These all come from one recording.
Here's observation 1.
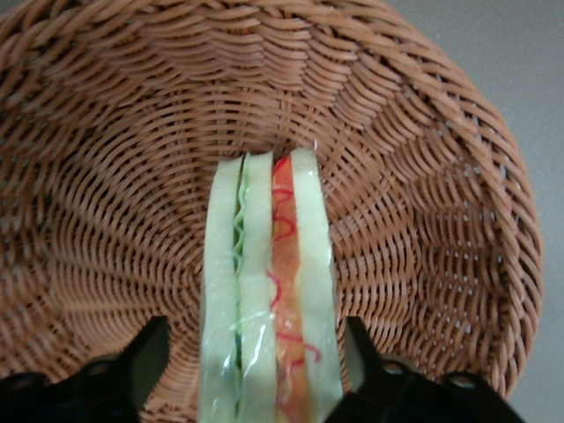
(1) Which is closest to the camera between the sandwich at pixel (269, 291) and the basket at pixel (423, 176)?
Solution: sandwich
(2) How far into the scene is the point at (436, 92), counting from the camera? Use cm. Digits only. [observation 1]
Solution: 12.6
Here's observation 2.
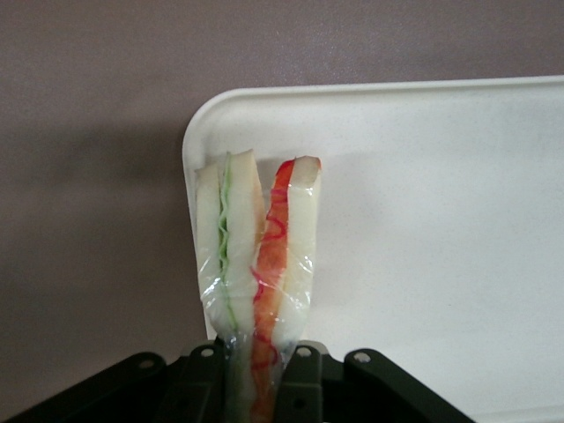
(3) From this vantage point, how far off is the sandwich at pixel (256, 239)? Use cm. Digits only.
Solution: 12.9
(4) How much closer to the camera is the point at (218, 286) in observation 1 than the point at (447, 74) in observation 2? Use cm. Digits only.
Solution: 5.8
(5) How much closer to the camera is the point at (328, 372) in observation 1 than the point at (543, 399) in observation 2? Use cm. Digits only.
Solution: 15.2
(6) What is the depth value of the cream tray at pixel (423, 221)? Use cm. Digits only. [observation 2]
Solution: 21.3
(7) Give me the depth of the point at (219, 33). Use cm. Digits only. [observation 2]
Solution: 17.3
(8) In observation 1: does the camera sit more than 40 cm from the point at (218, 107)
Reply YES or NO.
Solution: NO
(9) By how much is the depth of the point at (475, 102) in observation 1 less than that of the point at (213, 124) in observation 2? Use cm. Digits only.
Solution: 5.6
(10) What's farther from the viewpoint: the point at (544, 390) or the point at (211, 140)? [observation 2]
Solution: point at (544, 390)
